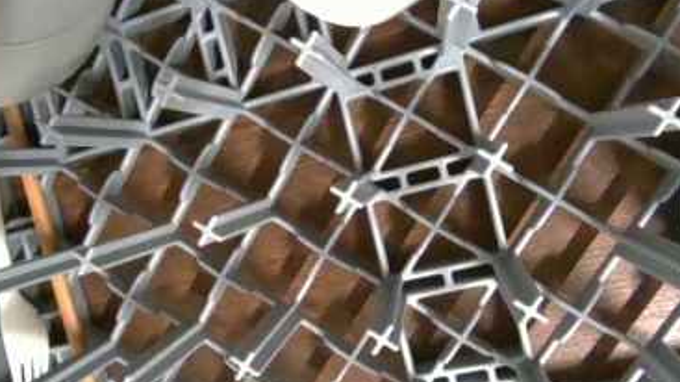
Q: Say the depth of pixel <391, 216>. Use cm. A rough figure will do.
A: 30 cm
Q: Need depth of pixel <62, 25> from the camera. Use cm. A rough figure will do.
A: 23 cm
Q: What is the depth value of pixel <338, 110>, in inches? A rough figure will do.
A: 12 in
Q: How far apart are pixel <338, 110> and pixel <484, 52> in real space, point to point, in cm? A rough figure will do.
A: 7 cm
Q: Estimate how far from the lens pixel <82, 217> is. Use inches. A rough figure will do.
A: 13 in
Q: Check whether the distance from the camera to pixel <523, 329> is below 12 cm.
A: no
